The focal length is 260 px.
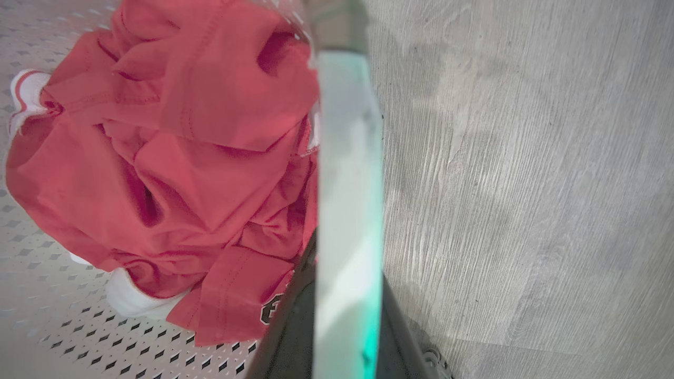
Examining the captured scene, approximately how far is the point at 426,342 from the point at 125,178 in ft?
1.411

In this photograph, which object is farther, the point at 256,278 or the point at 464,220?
the point at 464,220

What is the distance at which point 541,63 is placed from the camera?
284 mm

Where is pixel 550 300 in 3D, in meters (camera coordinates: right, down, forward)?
(0.295, 0.152, 0.341)

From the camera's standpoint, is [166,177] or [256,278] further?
[256,278]

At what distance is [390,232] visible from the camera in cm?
35.6

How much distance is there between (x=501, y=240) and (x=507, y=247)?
14 mm

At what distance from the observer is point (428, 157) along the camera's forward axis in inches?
12.83

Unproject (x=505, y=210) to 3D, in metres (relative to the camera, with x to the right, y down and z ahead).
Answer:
(0.218, 0.028, 0.327)

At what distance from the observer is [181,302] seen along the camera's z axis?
0.617ft

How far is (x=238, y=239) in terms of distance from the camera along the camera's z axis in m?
0.182

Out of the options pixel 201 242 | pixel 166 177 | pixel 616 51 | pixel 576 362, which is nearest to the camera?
pixel 166 177

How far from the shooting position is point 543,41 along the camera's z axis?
0.278 meters

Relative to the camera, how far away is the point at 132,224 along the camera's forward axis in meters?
0.157

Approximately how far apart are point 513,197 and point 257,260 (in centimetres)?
31.7

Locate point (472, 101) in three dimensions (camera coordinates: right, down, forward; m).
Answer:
(0.163, -0.105, 0.303)

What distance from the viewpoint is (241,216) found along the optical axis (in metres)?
0.167

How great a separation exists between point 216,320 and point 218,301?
0.015 metres

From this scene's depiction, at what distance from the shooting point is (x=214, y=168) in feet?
0.463

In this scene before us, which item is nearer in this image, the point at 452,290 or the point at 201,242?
the point at 201,242

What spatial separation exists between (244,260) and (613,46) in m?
0.440

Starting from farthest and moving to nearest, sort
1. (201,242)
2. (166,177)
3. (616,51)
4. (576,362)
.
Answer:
(576,362)
(616,51)
(201,242)
(166,177)

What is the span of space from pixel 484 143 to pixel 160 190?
1.090ft
